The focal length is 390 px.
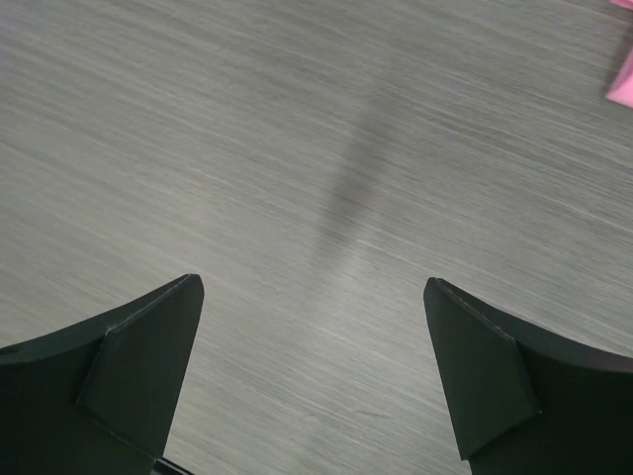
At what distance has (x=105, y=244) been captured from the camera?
0.362 metres

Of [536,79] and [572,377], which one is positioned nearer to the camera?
[572,377]

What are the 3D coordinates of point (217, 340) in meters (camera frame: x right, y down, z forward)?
(-0.093, 0.096, 0.357)

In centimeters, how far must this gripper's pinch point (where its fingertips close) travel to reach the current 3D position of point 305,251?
18.0

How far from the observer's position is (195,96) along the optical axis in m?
0.326

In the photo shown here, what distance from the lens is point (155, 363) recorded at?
0.353 ft

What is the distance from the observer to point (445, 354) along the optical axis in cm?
12.5

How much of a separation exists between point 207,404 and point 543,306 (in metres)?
0.310

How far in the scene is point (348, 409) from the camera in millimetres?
344

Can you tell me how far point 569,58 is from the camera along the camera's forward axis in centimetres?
27.4

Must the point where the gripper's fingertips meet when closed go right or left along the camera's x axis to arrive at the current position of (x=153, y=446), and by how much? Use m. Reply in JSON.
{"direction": "left", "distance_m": 0.043}

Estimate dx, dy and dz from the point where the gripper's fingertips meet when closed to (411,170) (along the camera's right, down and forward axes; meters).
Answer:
(0.077, -0.070, 0.155)

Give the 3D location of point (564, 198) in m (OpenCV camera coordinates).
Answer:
(0.185, -0.029, 0.288)

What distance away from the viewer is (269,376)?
0.353 m

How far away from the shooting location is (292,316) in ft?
1.116

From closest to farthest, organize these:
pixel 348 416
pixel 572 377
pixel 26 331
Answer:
pixel 572 377, pixel 348 416, pixel 26 331

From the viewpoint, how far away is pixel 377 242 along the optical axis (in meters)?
0.318

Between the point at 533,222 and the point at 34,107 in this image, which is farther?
the point at 34,107

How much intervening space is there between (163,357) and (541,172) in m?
0.288

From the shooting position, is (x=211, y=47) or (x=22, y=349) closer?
(x=22, y=349)

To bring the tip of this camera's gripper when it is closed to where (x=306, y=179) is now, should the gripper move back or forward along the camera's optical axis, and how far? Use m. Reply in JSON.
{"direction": "forward", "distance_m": 0.171}

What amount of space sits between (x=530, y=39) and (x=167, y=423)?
324mm

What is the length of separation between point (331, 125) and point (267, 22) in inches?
3.80

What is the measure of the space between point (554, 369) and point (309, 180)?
0.874 feet

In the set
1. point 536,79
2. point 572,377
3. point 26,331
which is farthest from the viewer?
point 26,331

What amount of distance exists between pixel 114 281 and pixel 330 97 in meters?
0.262

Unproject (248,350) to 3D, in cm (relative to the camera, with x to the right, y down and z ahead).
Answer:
(-6.3, 10.4, 35.3)
